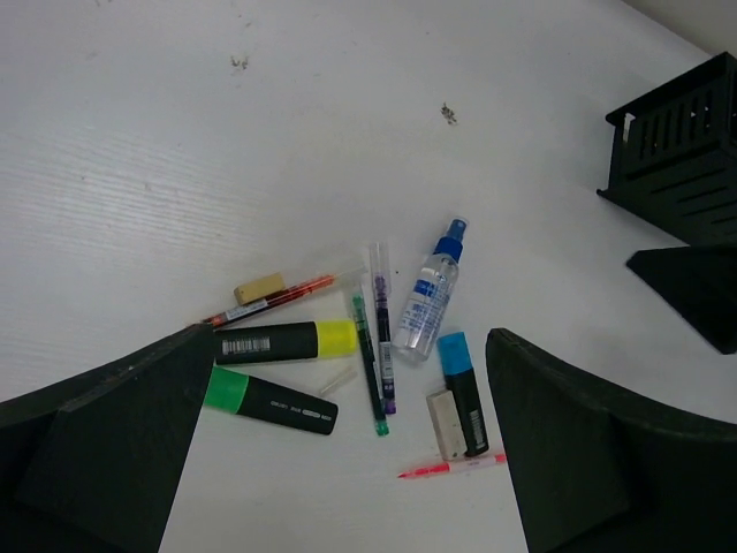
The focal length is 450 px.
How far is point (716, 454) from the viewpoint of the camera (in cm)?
5.1

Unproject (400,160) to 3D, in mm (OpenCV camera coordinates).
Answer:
(32, -110, 405)

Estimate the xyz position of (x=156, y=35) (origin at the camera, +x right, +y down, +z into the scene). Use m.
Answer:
(-0.156, -0.187, 0.335)

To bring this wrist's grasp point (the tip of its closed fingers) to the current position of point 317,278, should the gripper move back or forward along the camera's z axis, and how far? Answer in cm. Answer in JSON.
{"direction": "forward", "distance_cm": 20.6}

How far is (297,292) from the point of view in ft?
1.108

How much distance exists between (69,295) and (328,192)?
200 mm

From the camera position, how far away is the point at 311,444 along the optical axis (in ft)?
1.104

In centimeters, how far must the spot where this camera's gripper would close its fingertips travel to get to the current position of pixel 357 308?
21.3

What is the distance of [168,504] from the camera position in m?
0.118

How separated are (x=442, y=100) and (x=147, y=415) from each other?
1.345 feet

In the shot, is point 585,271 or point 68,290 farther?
point 585,271

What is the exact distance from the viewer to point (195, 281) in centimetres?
32.1

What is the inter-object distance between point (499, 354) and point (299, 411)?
221 millimetres

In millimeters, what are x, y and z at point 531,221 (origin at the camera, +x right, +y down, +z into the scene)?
(171, -63, 458)

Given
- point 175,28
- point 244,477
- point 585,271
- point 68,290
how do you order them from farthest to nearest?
point 585,271, point 175,28, point 244,477, point 68,290

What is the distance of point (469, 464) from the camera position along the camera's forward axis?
1.259ft

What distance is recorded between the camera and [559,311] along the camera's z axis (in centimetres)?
45.5

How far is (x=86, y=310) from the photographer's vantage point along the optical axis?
11.46 inches

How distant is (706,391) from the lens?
1.745 ft

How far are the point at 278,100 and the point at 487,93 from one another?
0.224 m

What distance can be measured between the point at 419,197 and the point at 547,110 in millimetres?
208

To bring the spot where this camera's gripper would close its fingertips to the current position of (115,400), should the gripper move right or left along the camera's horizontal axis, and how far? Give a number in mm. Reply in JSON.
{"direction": "left", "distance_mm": 46}

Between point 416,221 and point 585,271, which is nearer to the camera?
point 416,221

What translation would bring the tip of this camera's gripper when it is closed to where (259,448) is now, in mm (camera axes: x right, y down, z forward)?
(-69, 102, 172)

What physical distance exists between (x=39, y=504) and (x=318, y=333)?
10.42 inches

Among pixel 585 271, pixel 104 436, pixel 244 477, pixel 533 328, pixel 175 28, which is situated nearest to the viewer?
pixel 104 436

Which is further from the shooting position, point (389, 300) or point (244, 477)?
point (389, 300)
